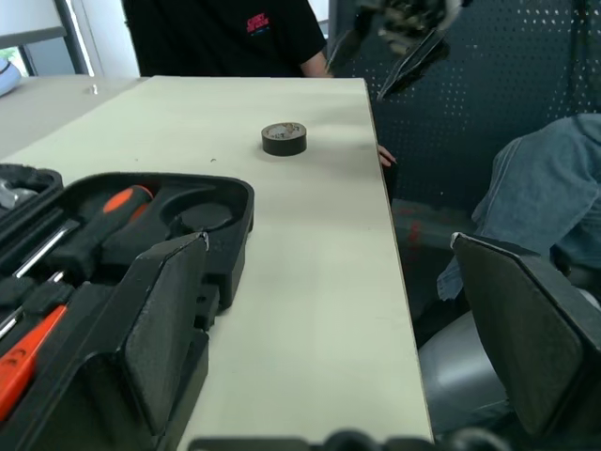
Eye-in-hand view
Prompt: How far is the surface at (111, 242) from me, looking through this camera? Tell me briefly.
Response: It's roughly 8.1 inches from the lens.

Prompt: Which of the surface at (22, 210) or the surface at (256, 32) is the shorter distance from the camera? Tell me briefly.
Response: The surface at (22, 210) is in front.

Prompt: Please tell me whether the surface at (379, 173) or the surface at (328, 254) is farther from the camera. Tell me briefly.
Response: The surface at (379, 173) is the farther one.

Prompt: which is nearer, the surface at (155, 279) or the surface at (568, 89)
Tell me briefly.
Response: The surface at (155, 279) sits closer.

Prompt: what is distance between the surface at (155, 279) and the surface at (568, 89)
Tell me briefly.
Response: Somewhere around 52.3 inches.

